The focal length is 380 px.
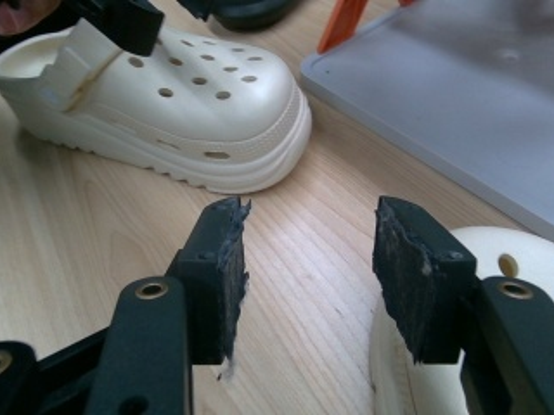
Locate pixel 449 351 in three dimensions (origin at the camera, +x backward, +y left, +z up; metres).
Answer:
(-0.079, -0.036, -0.031)

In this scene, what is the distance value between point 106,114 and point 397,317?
0.23 m

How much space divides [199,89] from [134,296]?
175 millimetres

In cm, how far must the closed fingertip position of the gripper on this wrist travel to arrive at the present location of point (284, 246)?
11.4

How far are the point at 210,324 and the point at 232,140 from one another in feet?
0.51

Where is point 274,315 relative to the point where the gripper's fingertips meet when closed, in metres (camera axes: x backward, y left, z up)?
(-0.087, 0.011, -0.049)

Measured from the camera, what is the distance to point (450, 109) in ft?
0.88

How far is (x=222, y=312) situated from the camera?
0.08 meters

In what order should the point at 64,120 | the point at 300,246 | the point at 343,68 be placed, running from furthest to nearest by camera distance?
the point at 343,68 → the point at 64,120 → the point at 300,246

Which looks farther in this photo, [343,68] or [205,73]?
[343,68]

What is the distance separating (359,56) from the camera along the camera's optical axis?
31.9 cm

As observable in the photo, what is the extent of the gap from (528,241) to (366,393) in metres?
0.10

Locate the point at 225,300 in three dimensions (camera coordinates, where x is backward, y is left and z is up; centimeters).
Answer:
(-7.8, 1.1, -1.9)

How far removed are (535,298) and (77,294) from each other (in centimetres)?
22.9

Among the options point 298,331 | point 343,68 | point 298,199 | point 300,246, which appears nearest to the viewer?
point 298,331

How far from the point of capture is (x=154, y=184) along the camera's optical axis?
0.880ft

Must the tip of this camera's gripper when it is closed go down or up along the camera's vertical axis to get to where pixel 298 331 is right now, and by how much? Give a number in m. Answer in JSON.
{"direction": "down", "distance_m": 0.055}

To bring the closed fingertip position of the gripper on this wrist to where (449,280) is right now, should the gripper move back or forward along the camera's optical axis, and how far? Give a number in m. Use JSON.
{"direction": "back", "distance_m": 0.038}

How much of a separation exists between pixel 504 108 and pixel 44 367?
0.30 meters

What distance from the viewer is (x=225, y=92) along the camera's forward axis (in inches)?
8.53

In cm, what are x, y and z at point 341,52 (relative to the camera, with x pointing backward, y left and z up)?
(-32.5, -5.6, 13.5)

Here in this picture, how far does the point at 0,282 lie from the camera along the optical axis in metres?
0.23

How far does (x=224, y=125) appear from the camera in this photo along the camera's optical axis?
0.701 feet

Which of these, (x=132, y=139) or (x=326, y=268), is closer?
(x=326, y=268)

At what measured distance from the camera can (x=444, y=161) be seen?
9.45 inches

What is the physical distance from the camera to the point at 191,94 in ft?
0.72
